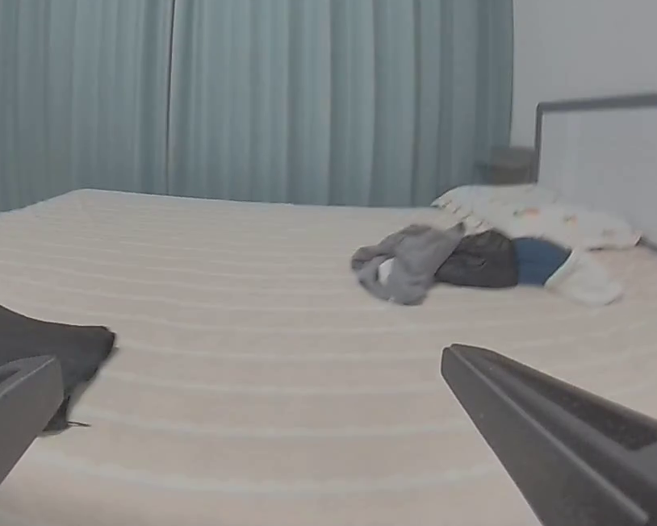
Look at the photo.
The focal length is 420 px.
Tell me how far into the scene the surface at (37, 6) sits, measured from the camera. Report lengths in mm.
1560 mm from the camera.
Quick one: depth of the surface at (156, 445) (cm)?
Close to 38.7 cm.
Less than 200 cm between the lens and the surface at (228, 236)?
yes
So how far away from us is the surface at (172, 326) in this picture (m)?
I'd estimate 0.624 m.
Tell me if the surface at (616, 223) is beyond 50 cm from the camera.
yes
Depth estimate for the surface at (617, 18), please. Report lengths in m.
Around 1.141 m.
